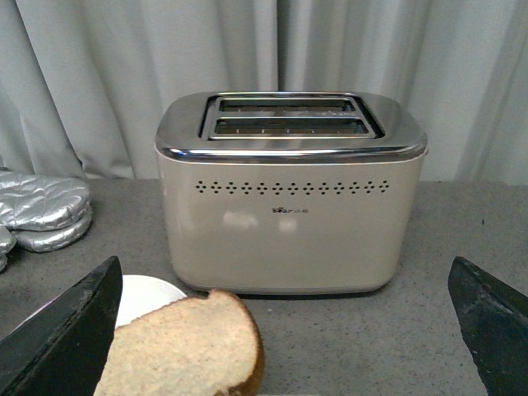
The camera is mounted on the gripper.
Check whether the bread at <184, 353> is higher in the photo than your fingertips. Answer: no
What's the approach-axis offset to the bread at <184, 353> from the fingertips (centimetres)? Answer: 10.9
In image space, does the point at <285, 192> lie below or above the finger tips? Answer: above
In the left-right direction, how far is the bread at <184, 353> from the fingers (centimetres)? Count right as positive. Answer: -5.3
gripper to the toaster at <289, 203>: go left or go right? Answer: right
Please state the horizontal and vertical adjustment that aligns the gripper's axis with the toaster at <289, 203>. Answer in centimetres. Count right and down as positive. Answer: 3.1, 13.0
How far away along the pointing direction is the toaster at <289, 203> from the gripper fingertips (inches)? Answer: 8.8
